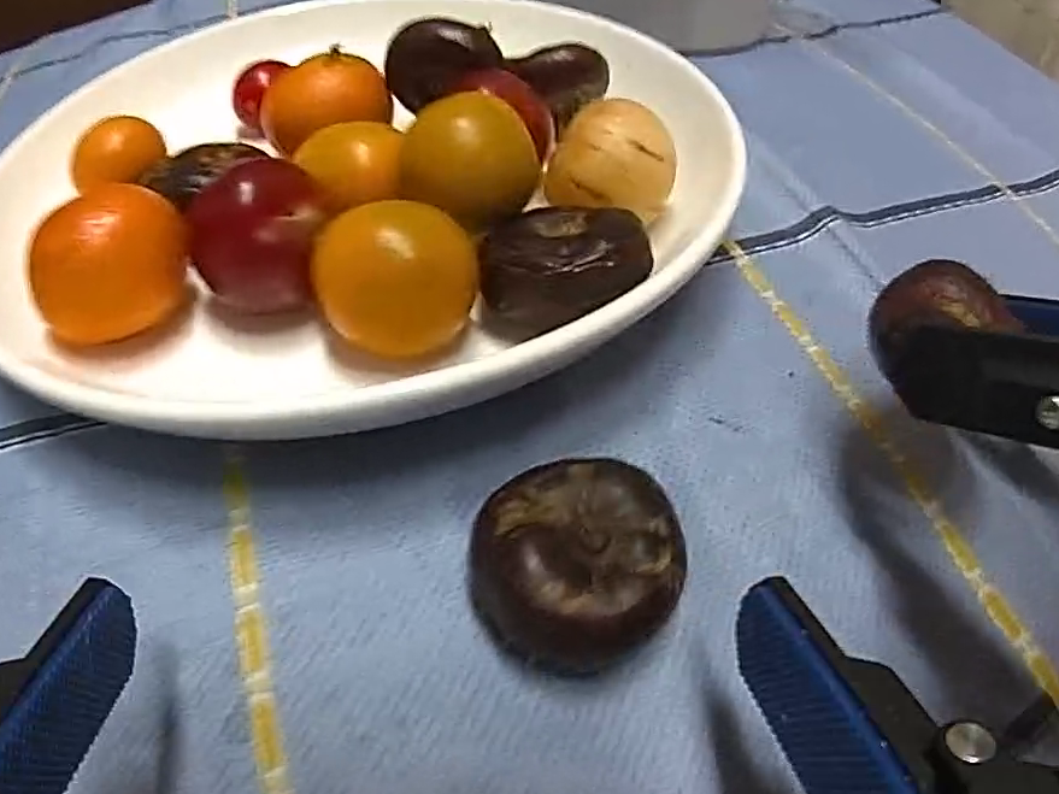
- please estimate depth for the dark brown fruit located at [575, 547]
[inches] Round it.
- Approximately 5in
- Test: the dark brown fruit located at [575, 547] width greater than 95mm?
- No
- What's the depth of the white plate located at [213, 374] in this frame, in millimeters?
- Approximately 188mm
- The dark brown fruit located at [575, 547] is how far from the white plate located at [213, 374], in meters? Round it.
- Approximately 0.11m
